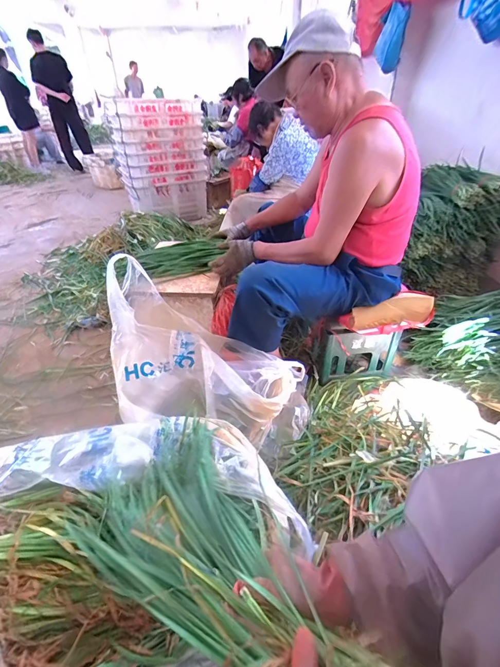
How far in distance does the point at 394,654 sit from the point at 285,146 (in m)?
2.125

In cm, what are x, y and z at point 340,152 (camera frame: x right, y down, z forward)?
(23.3, -46.8, 84.4)

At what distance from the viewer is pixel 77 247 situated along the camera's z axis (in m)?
2.343

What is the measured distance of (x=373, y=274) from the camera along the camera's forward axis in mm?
1000

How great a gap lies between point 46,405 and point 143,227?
4.147ft

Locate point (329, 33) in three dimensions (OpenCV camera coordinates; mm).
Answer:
(202, -762, 829)

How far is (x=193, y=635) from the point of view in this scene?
13.68 inches

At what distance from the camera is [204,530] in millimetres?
466

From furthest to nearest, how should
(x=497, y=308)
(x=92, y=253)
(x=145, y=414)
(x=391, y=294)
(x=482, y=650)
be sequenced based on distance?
(x=92, y=253) > (x=497, y=308) > (x=391, y=294) > (x=145, y=414) > (x=482, y=650)

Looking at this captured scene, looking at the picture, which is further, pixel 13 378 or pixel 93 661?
pixel 13 378

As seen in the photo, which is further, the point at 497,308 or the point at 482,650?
the point at 497,308

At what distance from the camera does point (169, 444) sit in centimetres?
63.8

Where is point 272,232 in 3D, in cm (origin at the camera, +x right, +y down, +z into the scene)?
(9.7, -42.7, 138.0)

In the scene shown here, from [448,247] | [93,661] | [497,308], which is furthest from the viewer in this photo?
[448,247]

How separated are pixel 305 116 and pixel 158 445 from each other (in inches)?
38.63

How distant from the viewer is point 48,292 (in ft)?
6.049

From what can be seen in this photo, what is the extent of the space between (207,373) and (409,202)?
749mm

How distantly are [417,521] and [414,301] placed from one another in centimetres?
91.3

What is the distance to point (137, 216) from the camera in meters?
2.147

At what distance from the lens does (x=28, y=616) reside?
45.9cm

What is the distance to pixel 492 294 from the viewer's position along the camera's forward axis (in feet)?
4.115

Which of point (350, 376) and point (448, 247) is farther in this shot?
point (448, 247)

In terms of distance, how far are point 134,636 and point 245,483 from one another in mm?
268
